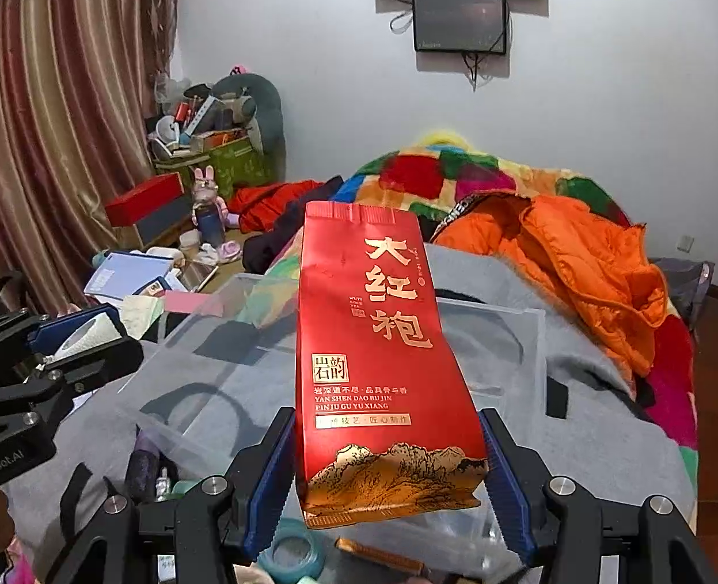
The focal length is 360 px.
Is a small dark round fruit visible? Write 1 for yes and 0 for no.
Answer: 0
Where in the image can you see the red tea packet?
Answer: (380, 361)
